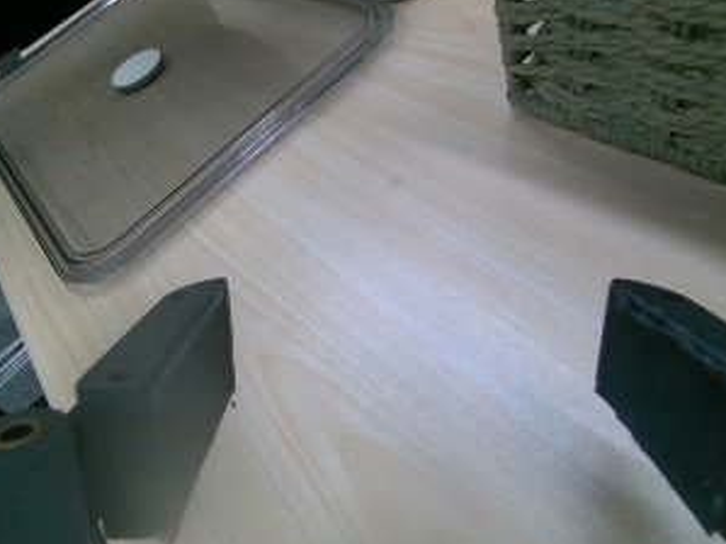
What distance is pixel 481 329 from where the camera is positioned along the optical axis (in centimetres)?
15.4

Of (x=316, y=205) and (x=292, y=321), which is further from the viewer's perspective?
(x=316, y=205)

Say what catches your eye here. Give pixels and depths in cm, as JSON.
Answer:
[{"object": "lid", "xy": [183, 120], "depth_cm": 28.1}]

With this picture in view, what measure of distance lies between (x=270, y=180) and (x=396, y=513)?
0.479 feet

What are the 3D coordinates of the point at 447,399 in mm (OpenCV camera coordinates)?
(24, 35, 145)

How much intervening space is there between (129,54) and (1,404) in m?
1.097

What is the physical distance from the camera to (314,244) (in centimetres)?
19.7

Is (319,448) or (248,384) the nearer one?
(319,448)

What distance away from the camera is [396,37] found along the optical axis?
257 millimetres

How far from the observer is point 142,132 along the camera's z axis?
0.288 metres

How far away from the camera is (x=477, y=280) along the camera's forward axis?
16.4 cm

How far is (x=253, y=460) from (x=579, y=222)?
123 millimetres

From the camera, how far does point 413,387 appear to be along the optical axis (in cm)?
15.1

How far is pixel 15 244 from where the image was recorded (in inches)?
10.56

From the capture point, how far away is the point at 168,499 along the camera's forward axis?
72 mm

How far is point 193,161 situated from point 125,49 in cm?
16.8

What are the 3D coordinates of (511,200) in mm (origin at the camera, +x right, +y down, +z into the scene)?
(50, -24, 177)

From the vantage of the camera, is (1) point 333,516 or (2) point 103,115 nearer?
(1) point 333,516
